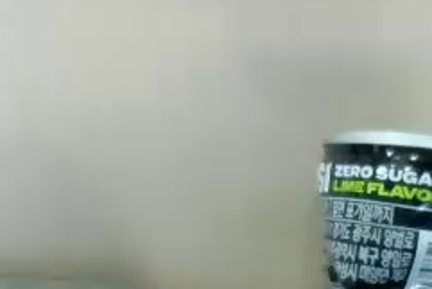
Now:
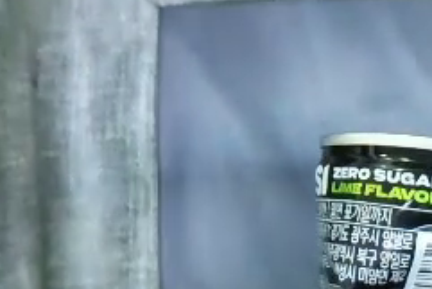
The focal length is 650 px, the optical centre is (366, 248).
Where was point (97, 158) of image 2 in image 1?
out of view
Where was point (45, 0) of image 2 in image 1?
out of view
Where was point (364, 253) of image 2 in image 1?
moved
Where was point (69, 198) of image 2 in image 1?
out of view
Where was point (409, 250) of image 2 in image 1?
moved
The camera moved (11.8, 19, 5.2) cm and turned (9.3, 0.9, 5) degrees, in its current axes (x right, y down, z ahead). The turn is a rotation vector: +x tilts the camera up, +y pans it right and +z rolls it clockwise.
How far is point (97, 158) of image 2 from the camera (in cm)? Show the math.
Match in image 1: out of view, so can't triangulate
Depth by eye ~ 22.1 cm
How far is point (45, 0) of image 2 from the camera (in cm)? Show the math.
Match in image 1: out of view, so can't triangulate
Depth by eye ~ 19.3 cm
